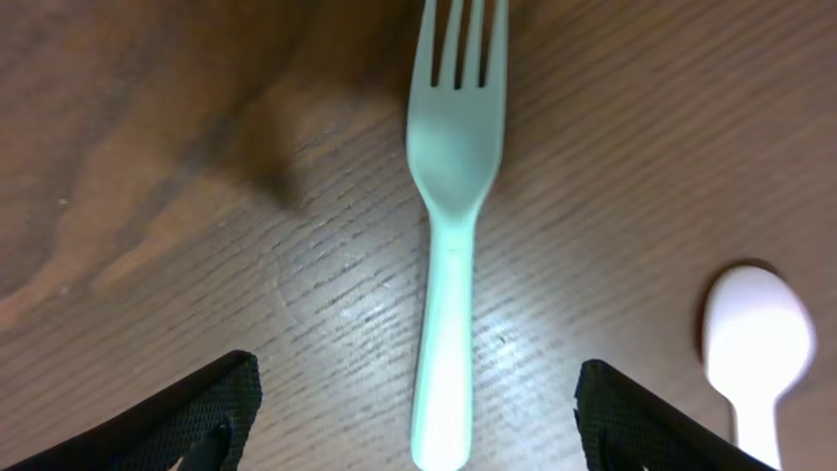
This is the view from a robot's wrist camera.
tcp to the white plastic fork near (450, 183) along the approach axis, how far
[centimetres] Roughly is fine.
4
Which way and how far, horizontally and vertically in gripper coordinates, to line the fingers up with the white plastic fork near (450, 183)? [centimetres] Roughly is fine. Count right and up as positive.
(1, 4)
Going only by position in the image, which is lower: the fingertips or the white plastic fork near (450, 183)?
The fingertips
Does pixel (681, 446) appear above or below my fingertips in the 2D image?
Below
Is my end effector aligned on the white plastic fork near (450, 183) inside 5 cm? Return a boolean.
True
